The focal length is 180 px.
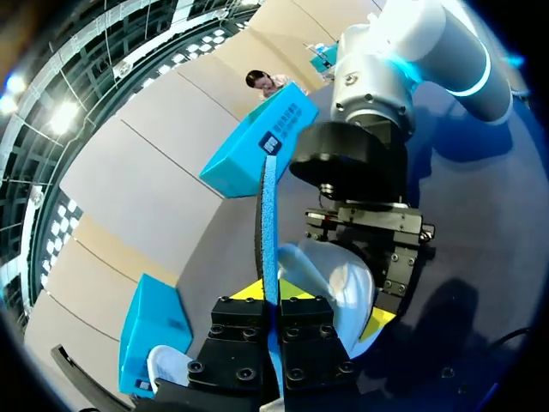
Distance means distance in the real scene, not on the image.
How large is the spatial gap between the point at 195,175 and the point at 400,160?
1.610m

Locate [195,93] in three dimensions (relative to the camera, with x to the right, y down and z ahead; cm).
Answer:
(-80.6, -120.6, 146.3)

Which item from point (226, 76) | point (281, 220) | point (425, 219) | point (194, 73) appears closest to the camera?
point (425, 219)

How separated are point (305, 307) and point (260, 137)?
41.2 centimetres

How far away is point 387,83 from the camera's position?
0.371ft

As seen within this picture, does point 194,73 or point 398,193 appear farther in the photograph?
point 194,73

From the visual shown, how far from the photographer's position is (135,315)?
17.20 inches

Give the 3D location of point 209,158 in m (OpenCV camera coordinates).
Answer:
(-0.596, -0.485, 1.585)

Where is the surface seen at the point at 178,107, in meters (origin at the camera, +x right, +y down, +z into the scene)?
(-0.904, -0.980, 1.366)

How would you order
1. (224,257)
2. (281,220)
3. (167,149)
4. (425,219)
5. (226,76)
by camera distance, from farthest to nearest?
1. (226,76)
2. (167,149)
3. (224,257)
4. (281,220)
5. (425,219)

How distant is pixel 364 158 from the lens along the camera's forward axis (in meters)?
0.090

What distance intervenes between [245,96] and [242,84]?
0.200 metres

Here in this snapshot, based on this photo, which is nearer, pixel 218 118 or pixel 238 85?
pixel 218 118

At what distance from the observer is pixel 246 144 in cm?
39.9

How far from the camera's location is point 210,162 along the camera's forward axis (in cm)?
63.4

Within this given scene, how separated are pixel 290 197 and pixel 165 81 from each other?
74.82 inches

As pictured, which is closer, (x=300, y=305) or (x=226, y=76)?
(x=300, y=305)

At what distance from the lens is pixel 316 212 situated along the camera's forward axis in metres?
0.188

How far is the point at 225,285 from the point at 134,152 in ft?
4.770

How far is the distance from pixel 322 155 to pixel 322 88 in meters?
0.835

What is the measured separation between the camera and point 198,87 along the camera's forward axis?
1.482 meters

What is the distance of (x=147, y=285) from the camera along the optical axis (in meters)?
0.426

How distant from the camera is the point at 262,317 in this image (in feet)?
0.249
